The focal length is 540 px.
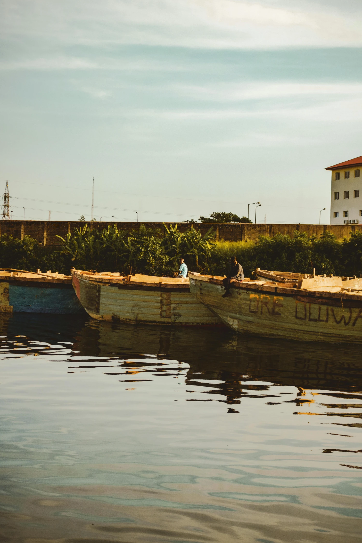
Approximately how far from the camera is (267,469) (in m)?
4.32

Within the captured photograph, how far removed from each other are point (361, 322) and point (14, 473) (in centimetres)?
891

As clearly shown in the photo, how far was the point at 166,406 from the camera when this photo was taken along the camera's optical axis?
6437 mm

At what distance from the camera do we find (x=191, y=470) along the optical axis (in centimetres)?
424

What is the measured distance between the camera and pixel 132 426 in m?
5.48

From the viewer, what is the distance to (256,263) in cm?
2497

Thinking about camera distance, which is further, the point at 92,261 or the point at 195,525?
the point at 92,261

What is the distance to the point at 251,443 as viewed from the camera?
501 centimetres

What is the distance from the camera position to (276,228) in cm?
2758

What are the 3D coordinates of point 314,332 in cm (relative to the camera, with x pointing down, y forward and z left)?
(136, 1187, -296)

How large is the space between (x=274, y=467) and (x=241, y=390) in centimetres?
309

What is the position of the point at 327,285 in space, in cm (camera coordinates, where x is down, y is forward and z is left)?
(33, 1290, -352)

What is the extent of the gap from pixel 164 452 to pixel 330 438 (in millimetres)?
1679

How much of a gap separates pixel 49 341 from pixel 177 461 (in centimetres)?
847

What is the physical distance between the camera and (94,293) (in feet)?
49.6

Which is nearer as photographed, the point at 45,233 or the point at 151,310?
the point at 151,310

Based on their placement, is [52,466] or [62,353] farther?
[62,353]

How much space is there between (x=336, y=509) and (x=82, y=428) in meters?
2.66

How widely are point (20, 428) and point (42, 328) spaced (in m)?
9.71

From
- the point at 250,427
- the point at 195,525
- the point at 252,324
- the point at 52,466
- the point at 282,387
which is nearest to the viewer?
the point at 195,525

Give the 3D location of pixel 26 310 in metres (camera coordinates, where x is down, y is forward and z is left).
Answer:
(1.29, 17.73, 5.12)

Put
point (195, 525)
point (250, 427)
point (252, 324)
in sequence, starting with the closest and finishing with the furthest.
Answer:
point (195, 525)
point (250, 427)
point (252, 324)

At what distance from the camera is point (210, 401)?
265 inches
